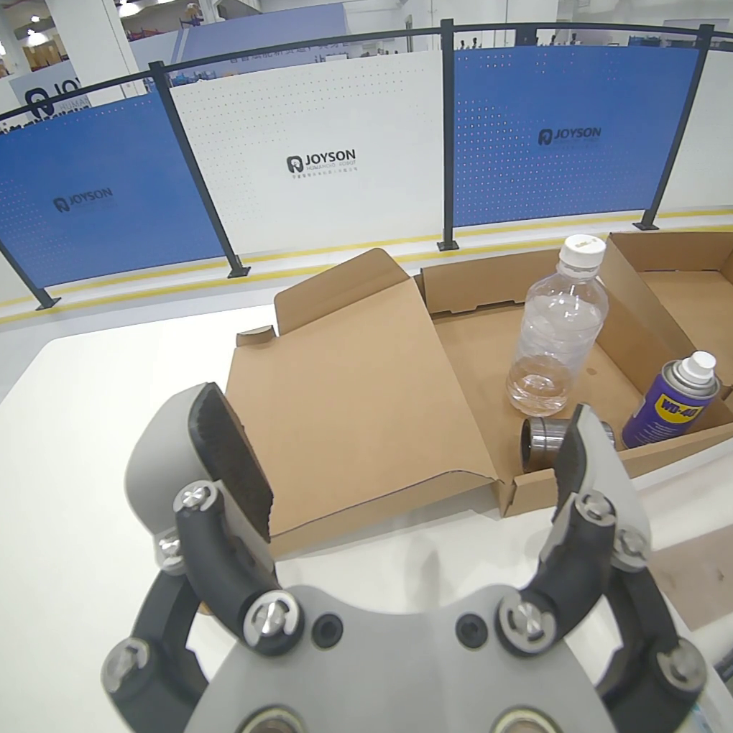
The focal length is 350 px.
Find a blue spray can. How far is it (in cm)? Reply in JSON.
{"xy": [685, 387], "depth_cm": 26.3}
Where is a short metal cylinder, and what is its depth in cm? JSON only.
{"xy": [541, 435], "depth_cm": 29.7}
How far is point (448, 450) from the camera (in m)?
0.28
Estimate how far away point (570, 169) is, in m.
2.05
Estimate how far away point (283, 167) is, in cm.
193.2
